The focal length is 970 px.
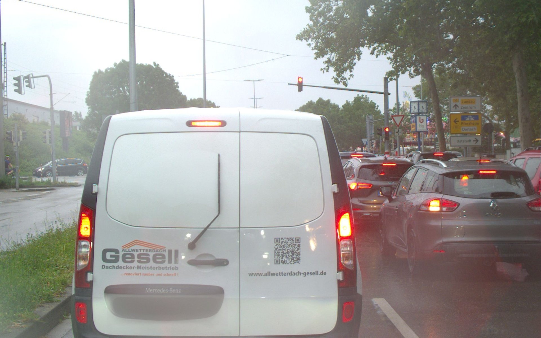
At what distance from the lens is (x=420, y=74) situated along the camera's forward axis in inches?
2144

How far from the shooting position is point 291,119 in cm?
562

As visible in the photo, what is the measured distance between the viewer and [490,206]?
37.1 feet

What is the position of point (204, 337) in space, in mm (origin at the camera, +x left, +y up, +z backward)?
(367, -966, -5476)

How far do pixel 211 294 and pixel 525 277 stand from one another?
6770mm

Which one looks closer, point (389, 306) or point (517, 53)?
point (389, 306)

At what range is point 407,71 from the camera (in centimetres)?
5290

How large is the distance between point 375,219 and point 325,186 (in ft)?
1.12

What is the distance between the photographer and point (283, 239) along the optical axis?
5481mm

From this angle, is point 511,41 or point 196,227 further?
point 511,41

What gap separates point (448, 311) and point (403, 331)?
6099 millimetres

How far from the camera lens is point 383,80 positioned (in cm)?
4410

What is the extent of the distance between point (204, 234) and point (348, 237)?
0.83m

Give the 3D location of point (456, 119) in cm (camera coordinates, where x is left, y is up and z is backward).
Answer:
(-842, 205, -4330)

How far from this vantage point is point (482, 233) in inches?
445

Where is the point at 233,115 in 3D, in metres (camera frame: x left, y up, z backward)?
(0.20, 0.29, -5.53)

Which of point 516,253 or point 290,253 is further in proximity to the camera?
point 516,253

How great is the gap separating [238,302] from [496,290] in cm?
646

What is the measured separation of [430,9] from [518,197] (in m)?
24.5

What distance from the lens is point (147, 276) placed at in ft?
17.9

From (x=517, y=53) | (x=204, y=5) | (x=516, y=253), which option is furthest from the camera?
(x=517, y=53)

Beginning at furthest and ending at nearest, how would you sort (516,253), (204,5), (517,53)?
(517,53) → (516,253) → (204,5)

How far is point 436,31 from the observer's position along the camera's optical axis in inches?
1414
